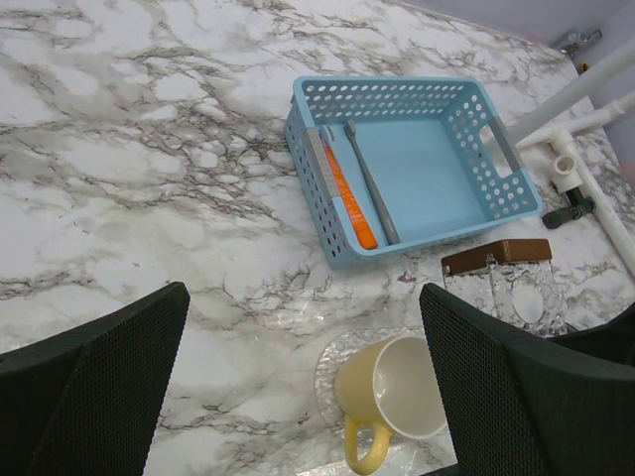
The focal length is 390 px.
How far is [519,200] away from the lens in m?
0.513

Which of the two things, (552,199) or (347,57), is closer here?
(347,57)

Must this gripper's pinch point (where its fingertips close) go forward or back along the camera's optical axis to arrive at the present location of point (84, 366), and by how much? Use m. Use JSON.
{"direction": "back", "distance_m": 0.063}

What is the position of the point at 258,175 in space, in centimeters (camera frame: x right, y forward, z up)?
(-7.2, 45.1, 7.9)

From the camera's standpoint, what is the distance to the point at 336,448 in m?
0.375

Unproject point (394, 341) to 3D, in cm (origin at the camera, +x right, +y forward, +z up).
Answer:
(6.1, 32.2, -8.2)

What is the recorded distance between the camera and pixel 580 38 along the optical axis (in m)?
0.842

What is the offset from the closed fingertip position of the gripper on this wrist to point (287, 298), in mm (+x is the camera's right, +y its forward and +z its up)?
(-29, 262, -41)

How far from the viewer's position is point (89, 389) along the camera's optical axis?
0.289 ft

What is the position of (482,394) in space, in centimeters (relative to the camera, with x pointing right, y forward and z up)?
(4.0, 9.5, -3.7)

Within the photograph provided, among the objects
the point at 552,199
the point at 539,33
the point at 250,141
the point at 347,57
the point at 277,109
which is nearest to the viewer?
the point at 250,141

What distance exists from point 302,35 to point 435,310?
54.1 centimetres

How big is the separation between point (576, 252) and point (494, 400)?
65.7cm

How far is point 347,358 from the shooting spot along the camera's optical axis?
0.383 m

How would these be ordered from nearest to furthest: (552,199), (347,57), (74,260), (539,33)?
1. (74,260)
2. (347,57)
3. (552,199)
4. (539,33)

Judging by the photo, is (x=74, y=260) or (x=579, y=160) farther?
(x=579, y=160)

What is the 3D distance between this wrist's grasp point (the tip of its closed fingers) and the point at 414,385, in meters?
0.256

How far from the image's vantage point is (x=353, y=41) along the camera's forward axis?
601 millimetres

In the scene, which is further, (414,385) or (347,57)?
(347,57)

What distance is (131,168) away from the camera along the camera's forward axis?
1.304ft

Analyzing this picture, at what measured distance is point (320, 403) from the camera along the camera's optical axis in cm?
38.6

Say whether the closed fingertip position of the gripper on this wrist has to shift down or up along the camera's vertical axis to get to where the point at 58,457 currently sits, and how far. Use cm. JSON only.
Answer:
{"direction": "down", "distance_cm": 2.5}

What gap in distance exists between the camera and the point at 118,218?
0.375 metres

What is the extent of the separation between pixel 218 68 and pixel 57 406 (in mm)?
484

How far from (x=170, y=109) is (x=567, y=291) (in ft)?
1.987

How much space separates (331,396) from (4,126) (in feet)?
1.348

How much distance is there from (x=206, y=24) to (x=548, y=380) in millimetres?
566
